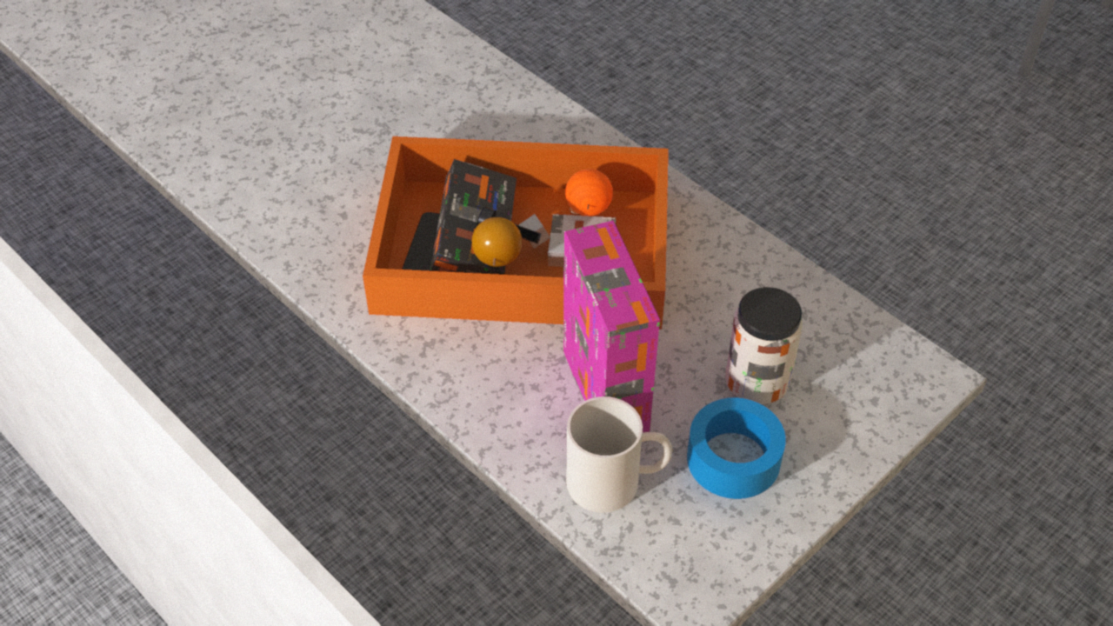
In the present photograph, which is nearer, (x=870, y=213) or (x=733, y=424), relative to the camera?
(x=733, y=424)

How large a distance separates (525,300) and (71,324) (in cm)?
54.4

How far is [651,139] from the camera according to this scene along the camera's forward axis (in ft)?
10.322

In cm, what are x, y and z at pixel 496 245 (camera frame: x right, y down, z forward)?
(-7.6, -8.5, 172.0)

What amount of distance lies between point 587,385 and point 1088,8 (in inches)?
94.81

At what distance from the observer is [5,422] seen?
2475 mm

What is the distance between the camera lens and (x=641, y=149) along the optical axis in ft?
6.123

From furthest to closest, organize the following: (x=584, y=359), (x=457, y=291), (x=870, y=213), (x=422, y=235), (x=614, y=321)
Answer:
(x=870, y=213) > (x=422, y=235) > (x=457, y=291) > (x=584, y=359) > (x=614, y=321)

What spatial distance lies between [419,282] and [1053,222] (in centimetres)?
178.3

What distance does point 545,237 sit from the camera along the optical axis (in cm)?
181.5

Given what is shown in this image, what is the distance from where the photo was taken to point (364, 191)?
191.9 centimetres

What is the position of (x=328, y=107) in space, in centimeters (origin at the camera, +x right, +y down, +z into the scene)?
(-34.0, -30.6, 203.5)

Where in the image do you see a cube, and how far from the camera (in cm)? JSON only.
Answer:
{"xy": [536, 227], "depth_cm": 180.2}

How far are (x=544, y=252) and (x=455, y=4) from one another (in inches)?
70.66

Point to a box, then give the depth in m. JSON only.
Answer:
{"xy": [609, 320], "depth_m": 1.476}

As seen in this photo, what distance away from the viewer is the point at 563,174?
1.898 m

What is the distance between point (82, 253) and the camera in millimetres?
2914

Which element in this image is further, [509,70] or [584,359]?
[509,70]

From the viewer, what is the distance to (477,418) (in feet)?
5.461
